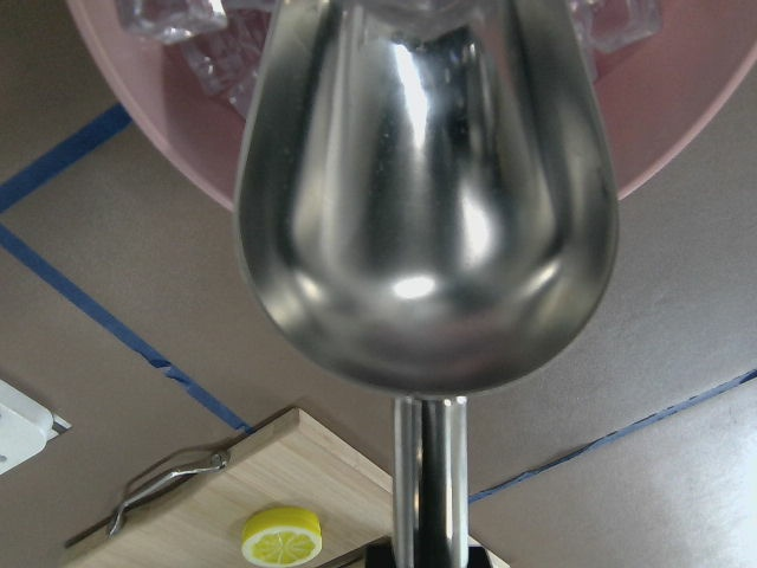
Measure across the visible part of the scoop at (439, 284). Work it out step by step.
Actual size ≈ 9.0 cm
Edge pixels: (251, 284), (606, 284)
Size in pixels = 606 - 251 = 355 px
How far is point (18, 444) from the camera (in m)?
0.333
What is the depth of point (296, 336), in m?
0.130
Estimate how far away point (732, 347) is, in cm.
39.8
